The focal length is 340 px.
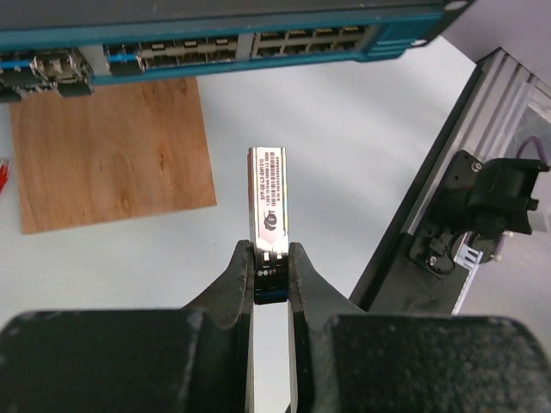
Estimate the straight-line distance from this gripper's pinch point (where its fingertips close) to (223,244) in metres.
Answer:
0.290

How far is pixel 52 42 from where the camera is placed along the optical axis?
0.408 ft

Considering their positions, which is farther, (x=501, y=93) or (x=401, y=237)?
(x=501, y=93)

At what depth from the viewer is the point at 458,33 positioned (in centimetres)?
59.1

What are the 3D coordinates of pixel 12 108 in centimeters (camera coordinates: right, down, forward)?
(-30.9, -11.7, 38.7)

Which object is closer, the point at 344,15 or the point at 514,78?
the point at 344,15

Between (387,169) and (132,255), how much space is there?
1.213 ft

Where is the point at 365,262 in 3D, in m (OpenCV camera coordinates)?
(0.122, 0.075, 0.472)

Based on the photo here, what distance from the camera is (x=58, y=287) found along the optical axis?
381 millimetres

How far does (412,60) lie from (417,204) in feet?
0.761

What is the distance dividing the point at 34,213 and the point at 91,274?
93 mm

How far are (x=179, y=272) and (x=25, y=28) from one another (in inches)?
12.85

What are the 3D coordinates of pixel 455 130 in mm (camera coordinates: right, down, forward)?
(282, -126, 533)

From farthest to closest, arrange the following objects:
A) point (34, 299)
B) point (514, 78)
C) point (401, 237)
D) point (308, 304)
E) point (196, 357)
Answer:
point (514, 78), point (401, 237), point (34, 299), point (308, 304), point (196, 357)

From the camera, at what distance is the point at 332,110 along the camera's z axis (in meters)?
0.488

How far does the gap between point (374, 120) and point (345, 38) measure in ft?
1.157

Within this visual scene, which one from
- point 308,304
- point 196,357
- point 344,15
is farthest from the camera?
point 344,15

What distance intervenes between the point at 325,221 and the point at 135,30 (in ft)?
1.205

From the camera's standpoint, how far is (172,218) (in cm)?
41.9

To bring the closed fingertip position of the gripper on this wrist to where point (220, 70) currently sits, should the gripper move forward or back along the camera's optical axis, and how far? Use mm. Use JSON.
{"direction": "forward", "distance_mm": 24}

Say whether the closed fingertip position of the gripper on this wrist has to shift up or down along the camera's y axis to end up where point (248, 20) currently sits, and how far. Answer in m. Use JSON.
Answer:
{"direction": "up", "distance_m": 0.096}

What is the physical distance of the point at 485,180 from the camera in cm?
40.6

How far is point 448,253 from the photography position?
48.6 centimetres

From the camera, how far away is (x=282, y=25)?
0.142 m

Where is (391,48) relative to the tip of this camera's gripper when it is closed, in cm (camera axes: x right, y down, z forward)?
(6.4, -10.6, 3.5)

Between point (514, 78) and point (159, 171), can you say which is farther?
point (514, 78)

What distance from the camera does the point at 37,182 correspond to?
1.257ft
